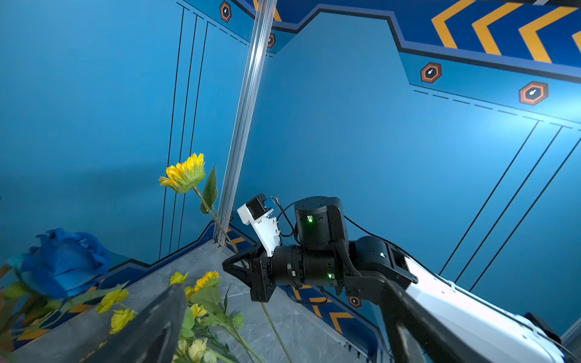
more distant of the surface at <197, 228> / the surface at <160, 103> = surface at <197, 228>
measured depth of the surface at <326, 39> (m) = 0.601
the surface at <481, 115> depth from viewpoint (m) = 0.471
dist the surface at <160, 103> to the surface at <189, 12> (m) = 0.215
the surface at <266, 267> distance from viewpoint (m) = 0.320
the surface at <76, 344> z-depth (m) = 0.473
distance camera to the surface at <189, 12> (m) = 0.489
